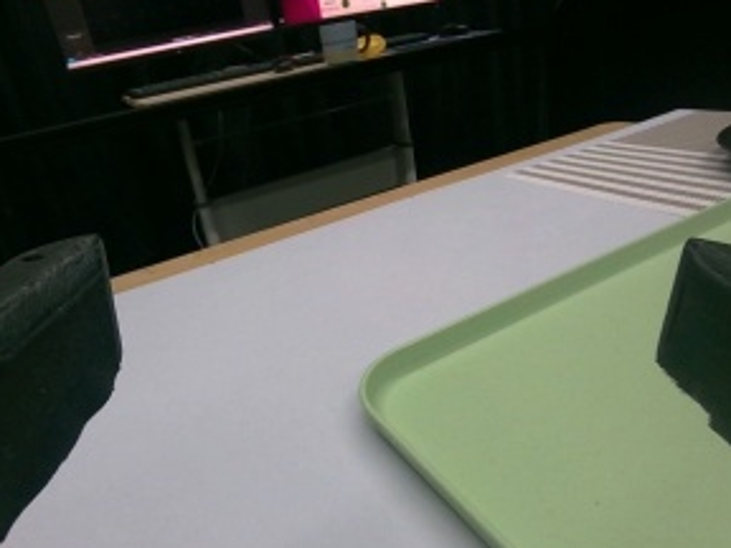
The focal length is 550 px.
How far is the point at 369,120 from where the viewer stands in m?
2.121

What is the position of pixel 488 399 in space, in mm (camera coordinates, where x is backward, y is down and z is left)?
(-252, 57, -56)

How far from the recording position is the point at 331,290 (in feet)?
1.267

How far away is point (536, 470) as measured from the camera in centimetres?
21.1

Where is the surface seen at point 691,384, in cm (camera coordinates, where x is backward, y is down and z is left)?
(-8.4, 1.7, -4.9)

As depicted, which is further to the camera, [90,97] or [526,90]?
[526,90]

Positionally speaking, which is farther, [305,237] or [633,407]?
[305,237]

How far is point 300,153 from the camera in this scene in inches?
81.89

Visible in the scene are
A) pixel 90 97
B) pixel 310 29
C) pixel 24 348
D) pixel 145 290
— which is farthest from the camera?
pixel 90 97

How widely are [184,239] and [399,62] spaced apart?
1148 mm

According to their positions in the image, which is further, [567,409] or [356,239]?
[356,239]

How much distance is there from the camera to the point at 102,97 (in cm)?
186.5

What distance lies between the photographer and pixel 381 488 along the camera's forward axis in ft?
0.710

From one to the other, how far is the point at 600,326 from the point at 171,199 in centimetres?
199.9

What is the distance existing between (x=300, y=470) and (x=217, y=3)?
58.95 inches

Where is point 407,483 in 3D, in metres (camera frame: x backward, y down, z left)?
(-0.216, 0.082, -0.016)

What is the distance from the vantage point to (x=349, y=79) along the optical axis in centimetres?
137.6

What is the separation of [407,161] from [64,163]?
1.206m

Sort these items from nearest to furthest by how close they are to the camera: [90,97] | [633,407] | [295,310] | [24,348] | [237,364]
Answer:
[24,348], [633,407], [237,364], [295,310], [90,97]

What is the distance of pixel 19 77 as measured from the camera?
177.1 cm

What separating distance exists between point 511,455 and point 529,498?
0.87 inches

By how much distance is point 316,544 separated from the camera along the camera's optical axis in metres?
0.197

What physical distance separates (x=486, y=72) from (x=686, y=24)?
1.147 m
